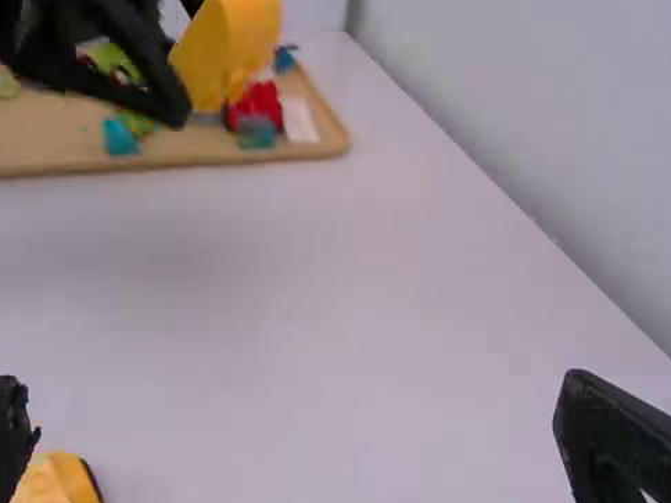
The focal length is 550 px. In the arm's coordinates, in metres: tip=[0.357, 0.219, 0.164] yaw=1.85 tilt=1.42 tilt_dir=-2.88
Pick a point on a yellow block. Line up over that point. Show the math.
Yellow block: at (229, 39)
Spot straight below the gripper: below the image
Gap right in the image ≈ -0.024 m
Gap up in the image ≈ 0.133 m
Image right, in the arm's axes = (cos(yaw), sin(yaw)) = (cos(1.85), sin(1.85)) = (-0.276, 0.961)
Image up, in the arm's axes = (-sin(yaw), cos(yaw)) = (-0.961, -0.276)
Move = gap right × image right + gap up × image up = -0.024 × (-0.276, 0.961) + 0.133 × (-0.961, -0.276) = (-0.121, -0.060) m
New position = tip + move = (0.357, 0.219) + (-0.121, -0.060) = (0.236, 0.159) m
Distance to move = √((-0.121)² + (-0.060)²) = 0.135 m
Already lined up (within 0.02 m)? 0.135 ≥ 0.02, so no
